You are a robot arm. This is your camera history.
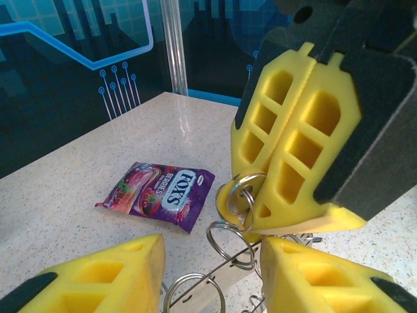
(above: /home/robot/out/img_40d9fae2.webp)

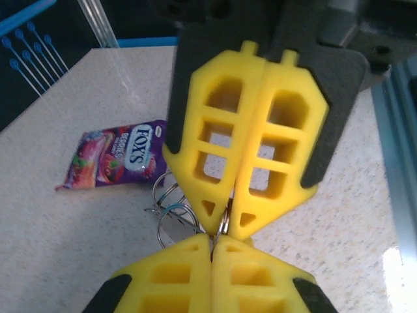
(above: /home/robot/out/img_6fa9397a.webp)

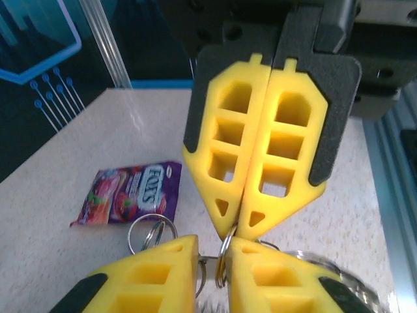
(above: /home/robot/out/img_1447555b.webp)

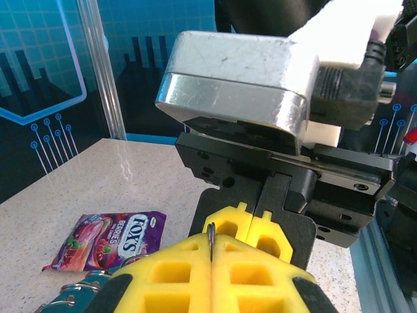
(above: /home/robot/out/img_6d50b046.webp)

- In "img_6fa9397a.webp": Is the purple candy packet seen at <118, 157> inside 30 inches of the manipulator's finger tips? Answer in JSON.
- {"answer": true}
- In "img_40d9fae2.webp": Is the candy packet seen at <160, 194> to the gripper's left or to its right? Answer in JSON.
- {"answer": "left"}
